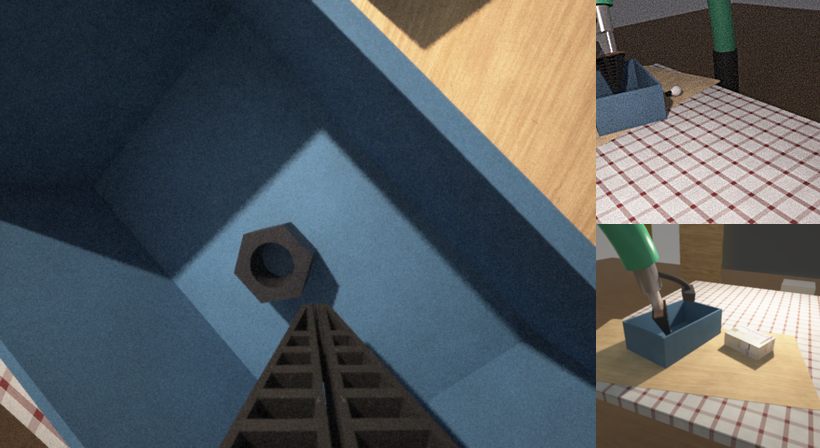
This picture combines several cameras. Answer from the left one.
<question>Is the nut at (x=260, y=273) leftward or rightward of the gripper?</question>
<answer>Left</answer>
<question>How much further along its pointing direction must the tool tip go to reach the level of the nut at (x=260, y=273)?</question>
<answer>0.027 m</answer>
